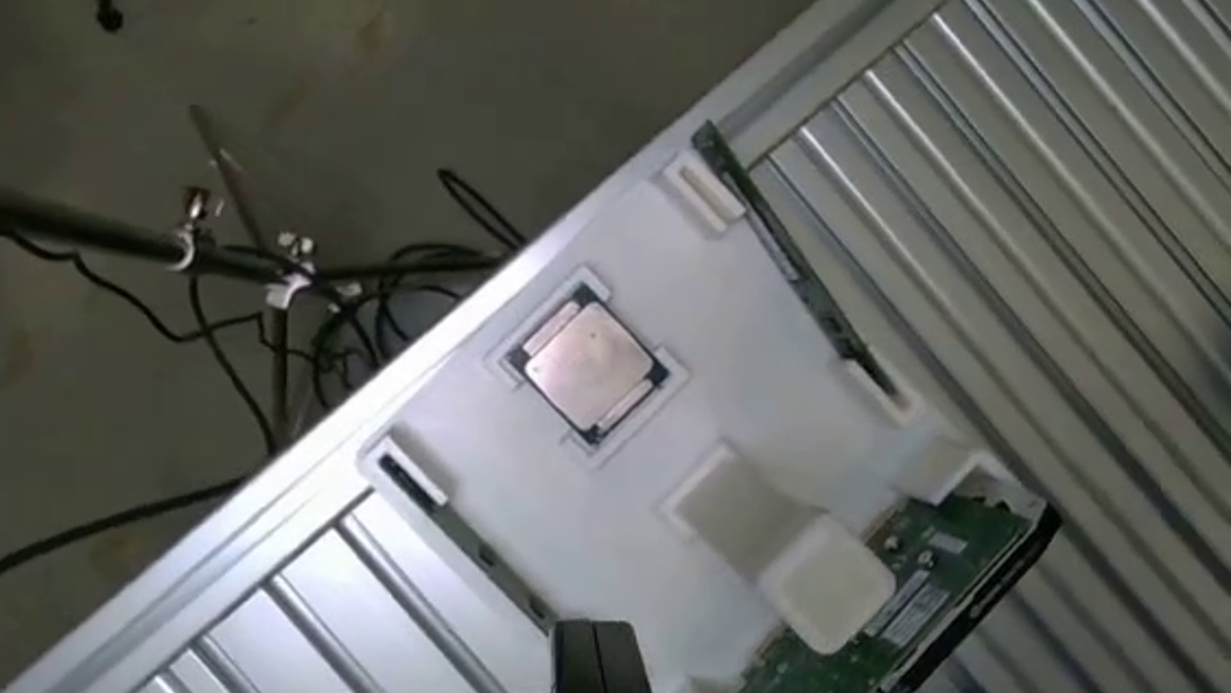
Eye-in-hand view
Measure the width of the square silver processor chip from the image.

~5.0 cm.

What's the z-distance of the square silver processor chip from the camera?

~35.2 cm.

